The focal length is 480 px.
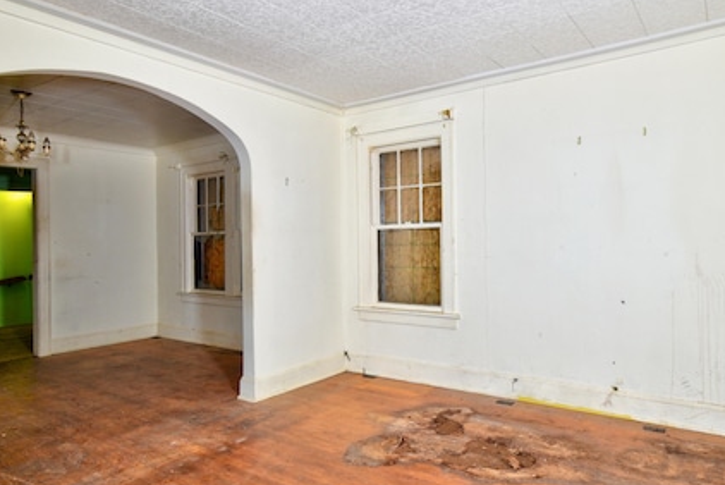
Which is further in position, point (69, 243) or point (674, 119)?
point (69, 243)

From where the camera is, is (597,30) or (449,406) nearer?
(597,30)

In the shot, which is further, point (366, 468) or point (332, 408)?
point (332, 408)

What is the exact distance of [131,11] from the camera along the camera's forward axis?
293cm

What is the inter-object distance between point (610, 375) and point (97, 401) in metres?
4.25

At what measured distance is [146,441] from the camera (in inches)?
132

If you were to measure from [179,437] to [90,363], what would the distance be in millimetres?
2886

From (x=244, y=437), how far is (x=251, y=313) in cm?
111

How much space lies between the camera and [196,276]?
6.82m

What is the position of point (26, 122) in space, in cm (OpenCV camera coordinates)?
(-376, -135, 552)

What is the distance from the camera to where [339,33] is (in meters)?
3.23

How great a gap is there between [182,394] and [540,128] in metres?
3.87

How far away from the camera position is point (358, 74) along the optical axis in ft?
13.2

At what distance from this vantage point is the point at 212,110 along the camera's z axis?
3.87 metres

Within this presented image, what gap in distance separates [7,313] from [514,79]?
9.21m

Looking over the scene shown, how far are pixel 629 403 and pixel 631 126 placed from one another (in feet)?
6.74

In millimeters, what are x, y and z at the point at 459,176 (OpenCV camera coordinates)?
(892, -602, 4293)

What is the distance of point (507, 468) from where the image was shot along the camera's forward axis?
9.08 feet

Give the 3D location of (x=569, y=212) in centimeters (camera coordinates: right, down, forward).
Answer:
(166, -24, 373)

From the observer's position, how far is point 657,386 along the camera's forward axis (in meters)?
3.36

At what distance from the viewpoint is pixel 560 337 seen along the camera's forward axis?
12.3 ft

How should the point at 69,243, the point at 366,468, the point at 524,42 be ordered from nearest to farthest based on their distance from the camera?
the point at 366,468, the point at 524,42, the point at 69,243

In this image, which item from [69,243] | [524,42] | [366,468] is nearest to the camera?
[366,468]
